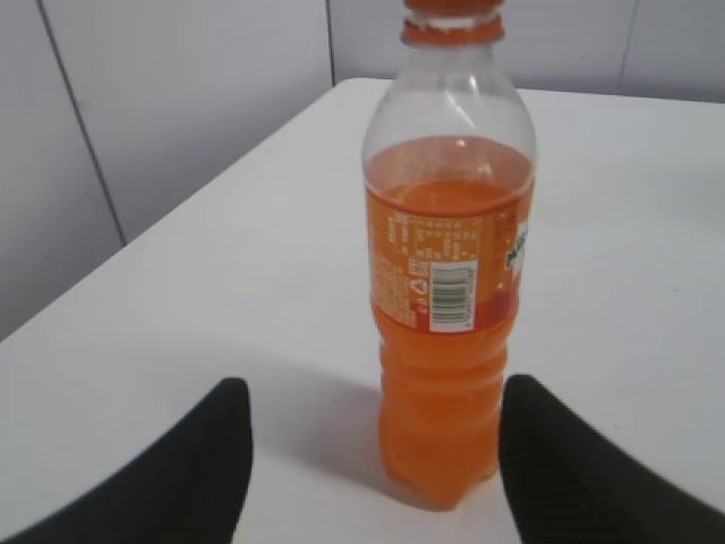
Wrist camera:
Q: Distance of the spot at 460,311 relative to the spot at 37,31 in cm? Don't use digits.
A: forty centimetres
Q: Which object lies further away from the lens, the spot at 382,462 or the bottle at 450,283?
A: the spot at 382,462
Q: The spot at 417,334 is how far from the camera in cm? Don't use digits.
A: twenty-one centimetres
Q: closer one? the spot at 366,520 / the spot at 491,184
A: the spot at 491,184
